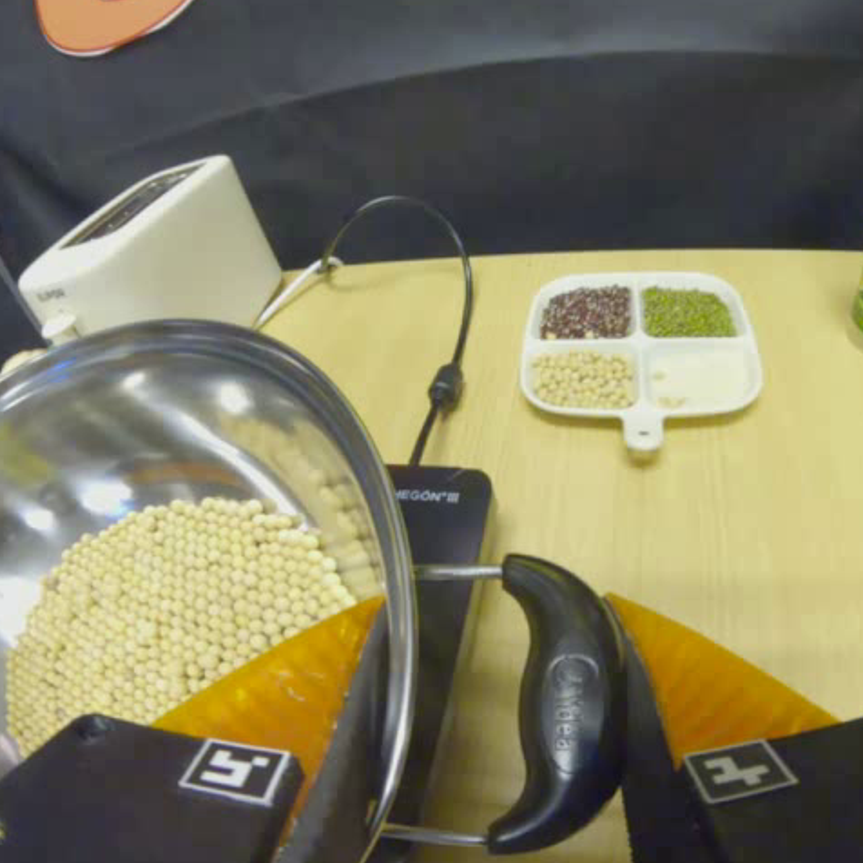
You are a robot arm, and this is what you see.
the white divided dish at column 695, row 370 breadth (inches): 6.6
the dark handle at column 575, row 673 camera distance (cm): 10.3
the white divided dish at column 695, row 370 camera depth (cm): 37.5
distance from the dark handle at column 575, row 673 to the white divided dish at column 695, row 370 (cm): 30.7
